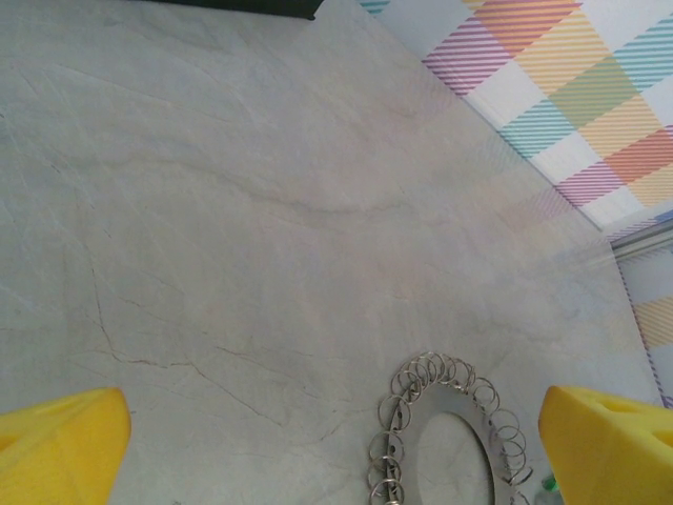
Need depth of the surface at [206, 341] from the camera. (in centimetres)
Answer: roughly 21.3 centimetres
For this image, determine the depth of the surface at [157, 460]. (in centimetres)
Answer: roughly 17.8 centimetres
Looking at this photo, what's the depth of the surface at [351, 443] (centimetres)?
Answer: roughly 24.5 centimetres
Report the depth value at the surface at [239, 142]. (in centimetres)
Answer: roughly 28.2 centimetres
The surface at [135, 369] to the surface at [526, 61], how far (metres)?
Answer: roughly 0.596 metres
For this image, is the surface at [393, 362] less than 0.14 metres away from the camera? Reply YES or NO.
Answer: NO
